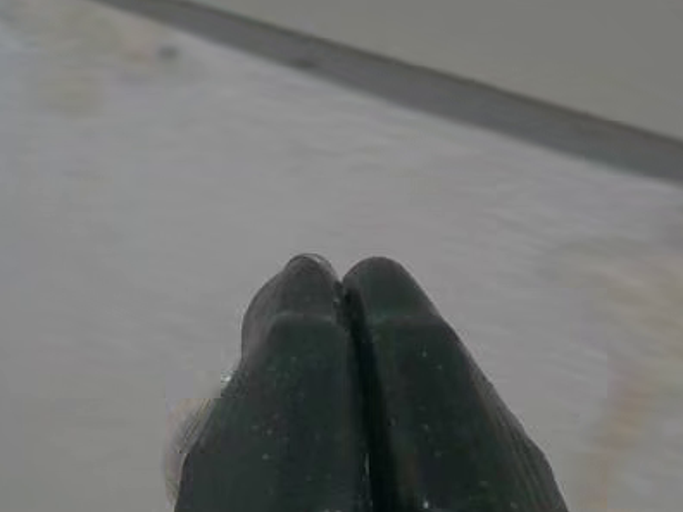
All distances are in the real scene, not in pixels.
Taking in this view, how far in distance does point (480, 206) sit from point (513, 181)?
11 millimetres

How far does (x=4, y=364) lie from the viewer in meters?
0.33

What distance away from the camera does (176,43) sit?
226mm

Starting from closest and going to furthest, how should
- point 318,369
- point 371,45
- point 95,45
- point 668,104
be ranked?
point 318,369, point 668,104, point 371,45, point 95,45

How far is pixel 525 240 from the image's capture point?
198mm

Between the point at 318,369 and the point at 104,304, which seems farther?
the point at 104,304

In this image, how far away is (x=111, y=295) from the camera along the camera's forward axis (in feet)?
0.92

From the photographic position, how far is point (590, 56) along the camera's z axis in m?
0.17

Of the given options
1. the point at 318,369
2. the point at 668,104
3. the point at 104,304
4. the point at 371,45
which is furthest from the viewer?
the point at 104,304

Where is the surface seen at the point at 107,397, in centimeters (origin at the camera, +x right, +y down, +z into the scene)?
(-10.4, 6.3, 30.3)

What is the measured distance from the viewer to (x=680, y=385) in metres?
0.19

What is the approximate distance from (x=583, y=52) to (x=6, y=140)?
0.735 feet

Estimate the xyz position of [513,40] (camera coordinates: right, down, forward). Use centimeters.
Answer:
(4.3, -5.4, 18.0)

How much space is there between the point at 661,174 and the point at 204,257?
149 millimetres

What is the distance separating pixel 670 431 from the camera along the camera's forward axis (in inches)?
7.83

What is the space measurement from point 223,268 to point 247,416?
0.619 feet

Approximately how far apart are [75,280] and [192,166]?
0.289ft

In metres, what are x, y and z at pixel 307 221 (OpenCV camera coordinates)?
(-0.011, -0.011, 0.227)

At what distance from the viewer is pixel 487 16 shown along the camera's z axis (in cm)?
18.0

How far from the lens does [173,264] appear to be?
0.26m

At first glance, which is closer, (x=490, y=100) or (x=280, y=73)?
(x=490, y=100)

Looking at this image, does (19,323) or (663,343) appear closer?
(663,343)

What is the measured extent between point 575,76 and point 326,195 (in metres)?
0.08
